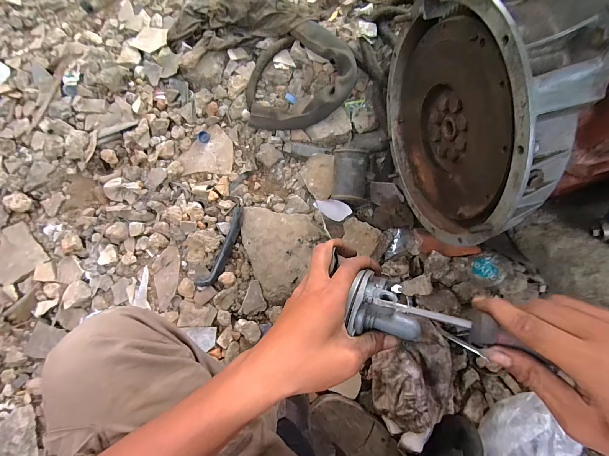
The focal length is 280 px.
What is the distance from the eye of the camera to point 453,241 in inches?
17.64

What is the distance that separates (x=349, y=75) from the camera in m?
0.638

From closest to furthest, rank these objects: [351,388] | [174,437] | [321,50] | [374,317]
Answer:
[174,437]
[374,317]
[351,388]
[321,50]

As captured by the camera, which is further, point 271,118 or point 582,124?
point 271,118

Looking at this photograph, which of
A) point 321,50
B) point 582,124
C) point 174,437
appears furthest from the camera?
point 321,50

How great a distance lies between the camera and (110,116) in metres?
0.737

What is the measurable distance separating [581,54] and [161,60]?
857 millimetres

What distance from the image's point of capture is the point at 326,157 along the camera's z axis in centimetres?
68.8

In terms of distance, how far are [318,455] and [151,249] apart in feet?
1.848

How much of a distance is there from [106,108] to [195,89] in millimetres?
238

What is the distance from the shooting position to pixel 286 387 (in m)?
0.214

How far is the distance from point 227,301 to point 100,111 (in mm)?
608

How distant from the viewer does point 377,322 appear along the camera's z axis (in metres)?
0.259

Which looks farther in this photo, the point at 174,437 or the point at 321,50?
the point at 321,50

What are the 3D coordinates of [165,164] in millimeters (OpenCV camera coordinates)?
(-360, -165, 735)

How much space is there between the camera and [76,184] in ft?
2.424

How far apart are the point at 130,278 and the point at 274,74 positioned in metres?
0.619

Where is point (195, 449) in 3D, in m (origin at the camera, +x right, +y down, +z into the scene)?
(-0.080, 0.162, 0.208)

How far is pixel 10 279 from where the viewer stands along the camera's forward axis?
0.682 meters

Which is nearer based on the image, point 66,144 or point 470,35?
point 470,35

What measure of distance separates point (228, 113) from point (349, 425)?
750 millimetres

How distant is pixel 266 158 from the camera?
698 millimetres

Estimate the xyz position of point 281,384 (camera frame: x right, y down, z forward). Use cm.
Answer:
(-1.7, 11.8, 21.4)
